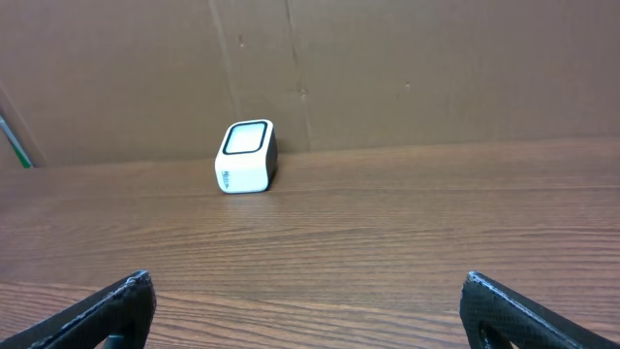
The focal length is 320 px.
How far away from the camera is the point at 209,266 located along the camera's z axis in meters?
0.38

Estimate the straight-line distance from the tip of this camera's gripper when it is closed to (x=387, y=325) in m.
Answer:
0.22

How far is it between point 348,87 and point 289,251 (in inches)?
13.27

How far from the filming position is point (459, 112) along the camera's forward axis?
0.56 m

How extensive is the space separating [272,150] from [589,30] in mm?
519

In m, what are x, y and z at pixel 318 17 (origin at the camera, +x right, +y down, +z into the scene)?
(0.019, -0.268, 0.540)

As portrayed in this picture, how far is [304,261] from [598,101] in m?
0.53

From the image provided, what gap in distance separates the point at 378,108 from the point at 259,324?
43.2 centimetres

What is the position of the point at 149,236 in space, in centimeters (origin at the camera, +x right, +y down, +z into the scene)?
(-23.2, 9.3, 46.1)

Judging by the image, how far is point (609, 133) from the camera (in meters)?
0.52

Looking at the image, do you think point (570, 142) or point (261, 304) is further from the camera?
point (570, 142)

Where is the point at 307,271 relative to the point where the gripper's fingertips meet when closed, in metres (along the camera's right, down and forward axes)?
(0.001, 0.074, 0.253)

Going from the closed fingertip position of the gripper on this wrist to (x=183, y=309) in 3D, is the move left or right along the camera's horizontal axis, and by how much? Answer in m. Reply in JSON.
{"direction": "left", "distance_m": 0.129}

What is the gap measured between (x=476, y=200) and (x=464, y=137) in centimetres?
19.9

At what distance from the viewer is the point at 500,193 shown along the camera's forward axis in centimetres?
42.1

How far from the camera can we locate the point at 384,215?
41.9cm

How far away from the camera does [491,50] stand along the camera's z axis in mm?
502

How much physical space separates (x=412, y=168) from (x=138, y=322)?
1.614 feet

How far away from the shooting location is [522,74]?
50.6cm

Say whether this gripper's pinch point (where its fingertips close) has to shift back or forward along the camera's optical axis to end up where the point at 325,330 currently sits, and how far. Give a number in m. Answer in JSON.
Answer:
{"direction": "forward", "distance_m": 0.185}

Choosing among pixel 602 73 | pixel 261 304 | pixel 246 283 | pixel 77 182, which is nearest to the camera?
pixel 261 304

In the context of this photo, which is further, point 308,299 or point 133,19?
point 133,19

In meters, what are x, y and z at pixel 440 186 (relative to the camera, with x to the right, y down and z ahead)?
(0.196, 0.020, 0.461)

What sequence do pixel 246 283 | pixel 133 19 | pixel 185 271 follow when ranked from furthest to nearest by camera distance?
pixel 133 19, pixel 185 271, pixel 246 283

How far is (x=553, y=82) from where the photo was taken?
1.644 feet

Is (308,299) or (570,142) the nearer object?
(308,299)

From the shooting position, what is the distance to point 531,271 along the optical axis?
30.1 centimetres
